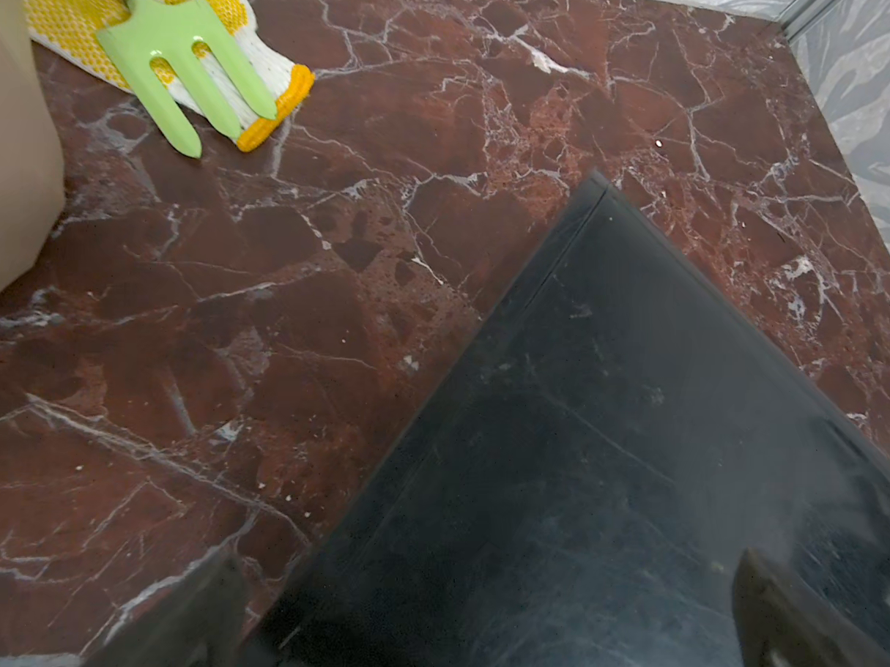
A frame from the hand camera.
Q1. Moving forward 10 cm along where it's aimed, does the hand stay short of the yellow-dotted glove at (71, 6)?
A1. Yes.

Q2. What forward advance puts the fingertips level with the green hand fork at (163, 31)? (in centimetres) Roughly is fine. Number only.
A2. 29

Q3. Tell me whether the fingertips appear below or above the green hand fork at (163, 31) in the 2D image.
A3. Below.

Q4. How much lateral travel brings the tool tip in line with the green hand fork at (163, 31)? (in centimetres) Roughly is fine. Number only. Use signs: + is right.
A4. -20

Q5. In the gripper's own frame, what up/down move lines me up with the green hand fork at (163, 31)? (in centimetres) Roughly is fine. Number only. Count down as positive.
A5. -9

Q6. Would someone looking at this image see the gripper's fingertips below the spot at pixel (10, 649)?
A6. No.

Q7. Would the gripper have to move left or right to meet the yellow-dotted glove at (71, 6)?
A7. left

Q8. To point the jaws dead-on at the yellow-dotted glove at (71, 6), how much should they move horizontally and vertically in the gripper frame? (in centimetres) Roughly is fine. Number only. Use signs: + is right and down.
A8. [-25, -10]

